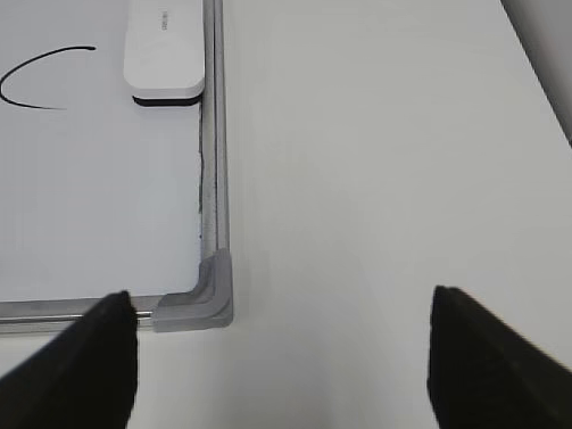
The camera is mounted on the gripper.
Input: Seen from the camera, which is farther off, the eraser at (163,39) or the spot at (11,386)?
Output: The more distant is the eraser at (163,39).
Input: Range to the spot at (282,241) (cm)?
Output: 38 cm from the camera.
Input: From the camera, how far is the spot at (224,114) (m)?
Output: Close to 0.44 m.
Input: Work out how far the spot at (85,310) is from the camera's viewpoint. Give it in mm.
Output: 331 mm from the camera.
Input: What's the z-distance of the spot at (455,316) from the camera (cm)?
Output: It's roughly 11 cm from the lens.
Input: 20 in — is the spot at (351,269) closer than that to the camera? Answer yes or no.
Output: Yes
